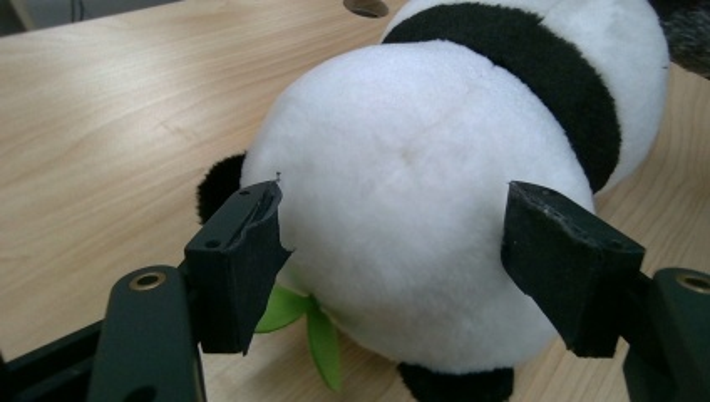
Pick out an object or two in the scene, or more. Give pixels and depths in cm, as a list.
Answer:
- green leaf (313,330): 13.3 cm

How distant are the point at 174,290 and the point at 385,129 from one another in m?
0.082

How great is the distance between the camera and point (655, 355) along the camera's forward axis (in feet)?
0.200

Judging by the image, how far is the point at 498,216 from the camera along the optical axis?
100 mm

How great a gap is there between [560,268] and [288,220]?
86 mm

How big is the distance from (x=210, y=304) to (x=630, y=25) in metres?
0.189

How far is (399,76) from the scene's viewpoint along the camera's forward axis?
0.130 metres

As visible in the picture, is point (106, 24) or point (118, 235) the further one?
point (106, 24)

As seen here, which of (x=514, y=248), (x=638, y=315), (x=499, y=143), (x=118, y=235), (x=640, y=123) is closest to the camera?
(x=638, y=315)

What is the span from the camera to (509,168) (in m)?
0.104

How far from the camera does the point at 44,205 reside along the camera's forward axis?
18.5 centimetres

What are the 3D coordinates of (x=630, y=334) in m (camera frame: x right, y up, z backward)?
(0.051, -0.025, -0.067)

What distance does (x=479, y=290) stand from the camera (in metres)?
0.107

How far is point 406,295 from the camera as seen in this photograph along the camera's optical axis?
117 millimetres

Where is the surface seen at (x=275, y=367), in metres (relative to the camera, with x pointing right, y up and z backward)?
(-0.034, -0.072, -0.157)

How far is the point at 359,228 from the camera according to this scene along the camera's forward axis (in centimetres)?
11.8

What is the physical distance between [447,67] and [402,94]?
23mm

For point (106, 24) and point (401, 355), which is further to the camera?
point (106, 24)
